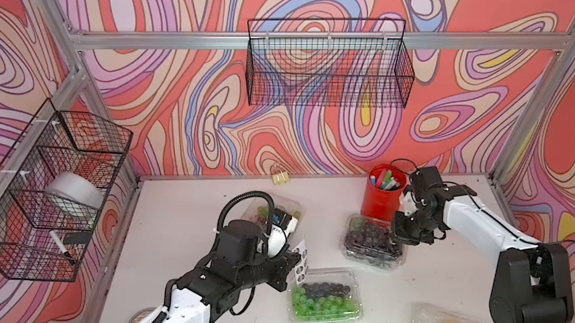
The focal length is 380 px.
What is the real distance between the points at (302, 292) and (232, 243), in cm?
36.8
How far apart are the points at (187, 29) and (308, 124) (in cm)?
40.3
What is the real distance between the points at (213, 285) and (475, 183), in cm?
96.5
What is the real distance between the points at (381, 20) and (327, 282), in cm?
64.6
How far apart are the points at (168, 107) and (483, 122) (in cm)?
91.1
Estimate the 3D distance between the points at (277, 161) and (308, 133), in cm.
14.2
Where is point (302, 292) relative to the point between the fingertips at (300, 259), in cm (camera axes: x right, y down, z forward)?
0.4, 9.5, 12.0
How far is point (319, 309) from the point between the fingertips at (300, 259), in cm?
15.6
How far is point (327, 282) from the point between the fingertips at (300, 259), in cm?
18.3
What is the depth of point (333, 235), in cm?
108.8
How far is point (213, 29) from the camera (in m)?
0.91
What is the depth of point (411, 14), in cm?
89.8
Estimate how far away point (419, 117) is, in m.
1.11
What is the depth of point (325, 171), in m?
1.26
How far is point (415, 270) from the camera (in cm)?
100.9
